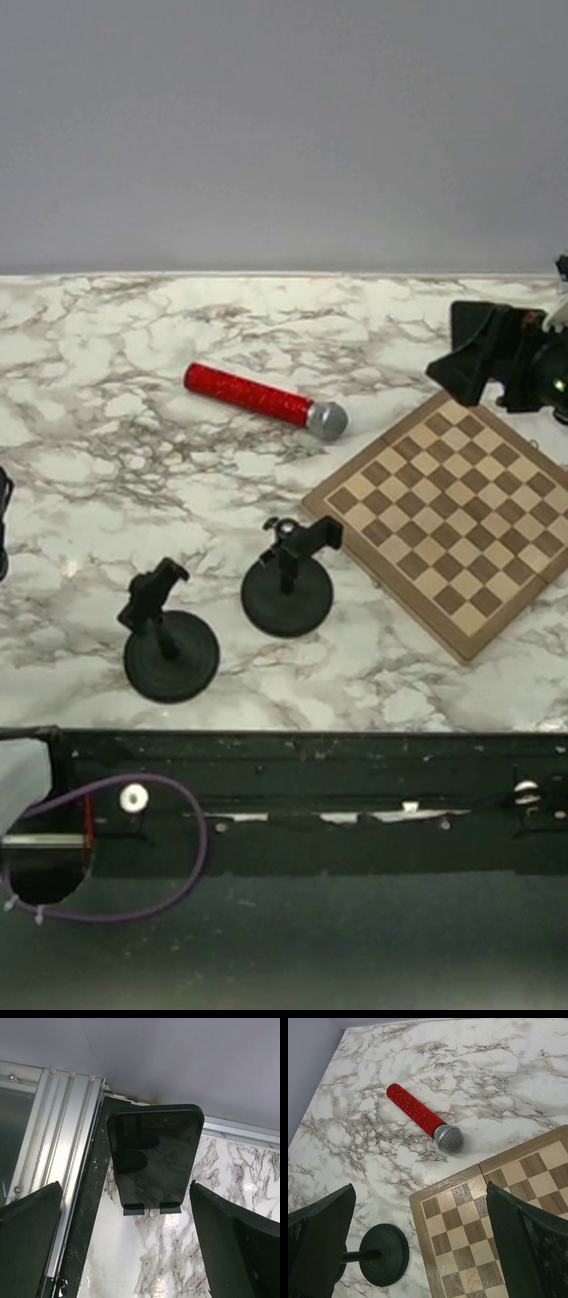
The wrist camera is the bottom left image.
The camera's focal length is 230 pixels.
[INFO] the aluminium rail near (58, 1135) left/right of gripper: left
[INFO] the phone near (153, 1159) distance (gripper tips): 2 inches
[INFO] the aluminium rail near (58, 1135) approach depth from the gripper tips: 6 inches
